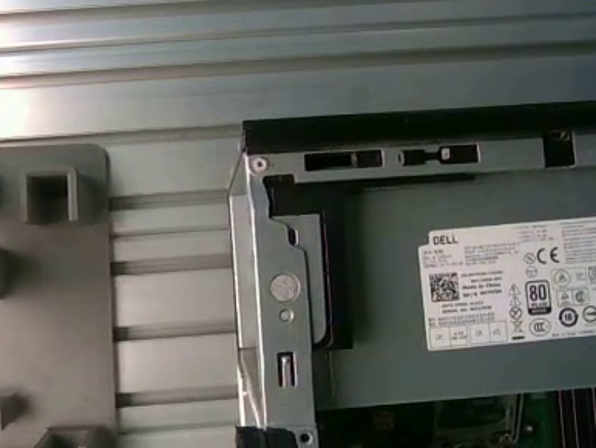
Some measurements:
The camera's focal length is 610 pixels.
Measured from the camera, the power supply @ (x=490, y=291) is 22.8 cm away.
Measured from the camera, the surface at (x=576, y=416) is 37.5 cm away.
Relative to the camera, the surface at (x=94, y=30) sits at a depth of 36.5 cm.
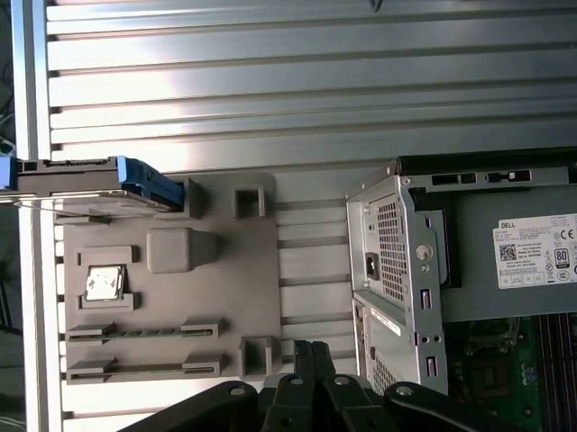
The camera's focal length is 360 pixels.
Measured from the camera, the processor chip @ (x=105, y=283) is 35.1 cm away.
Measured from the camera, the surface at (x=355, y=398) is 10.1 cm away.
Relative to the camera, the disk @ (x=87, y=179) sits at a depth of 21.7 cm.
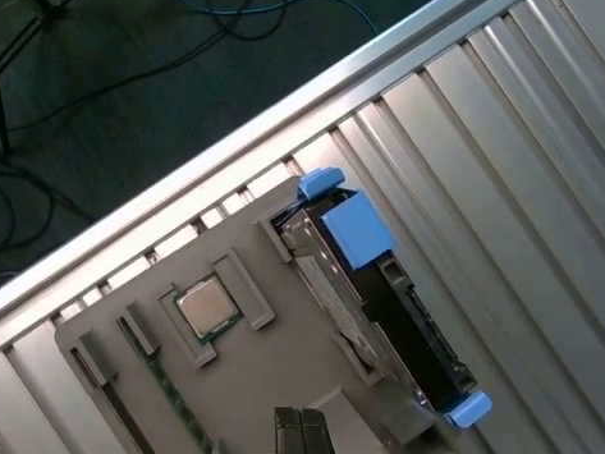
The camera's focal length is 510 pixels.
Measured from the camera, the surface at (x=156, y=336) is 34.0 cm away.
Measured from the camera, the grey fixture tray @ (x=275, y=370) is 34.9 cm away.
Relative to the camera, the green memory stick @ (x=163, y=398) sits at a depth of 33.9 cm.
